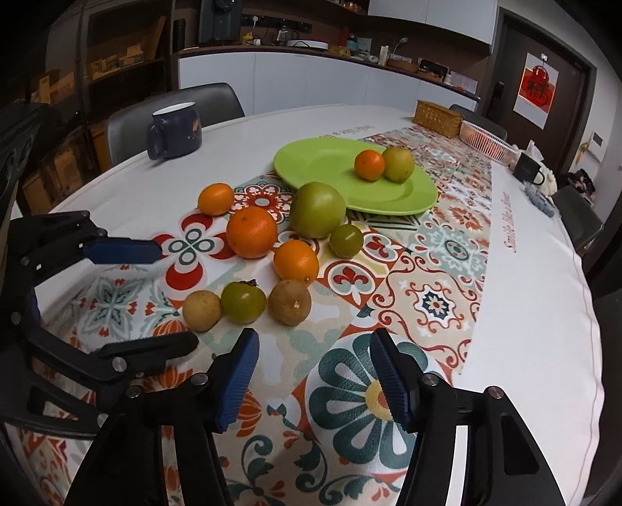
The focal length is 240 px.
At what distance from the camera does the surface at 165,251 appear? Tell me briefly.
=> The distance between the lens and the surface at 165,251 is 188 mm.
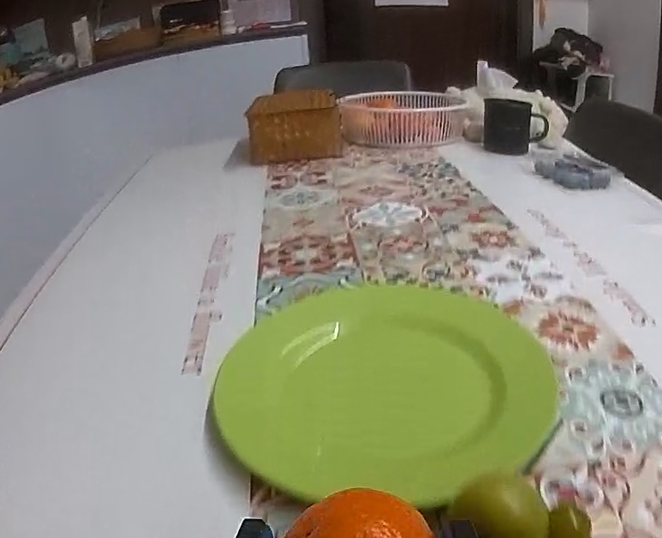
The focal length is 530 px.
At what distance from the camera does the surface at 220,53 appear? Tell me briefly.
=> The distance between the lens and the surface at 220,53 is 1790 mm.
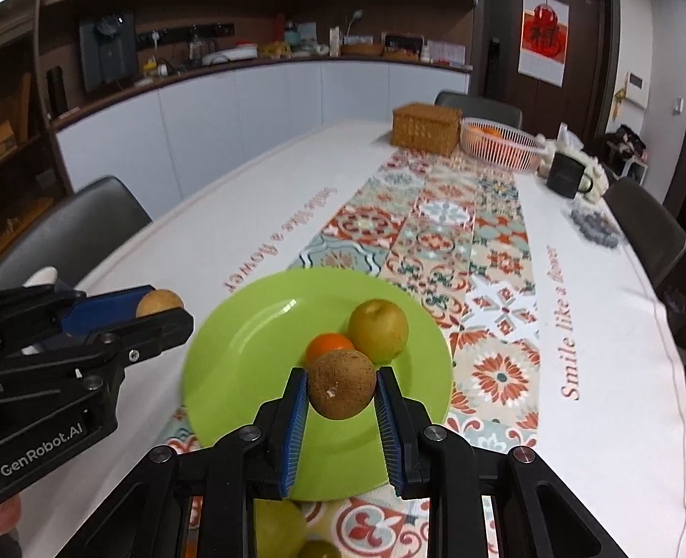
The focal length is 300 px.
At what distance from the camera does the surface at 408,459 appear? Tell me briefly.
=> The distance between the lens and the surface at 408,459 is 68 mm.
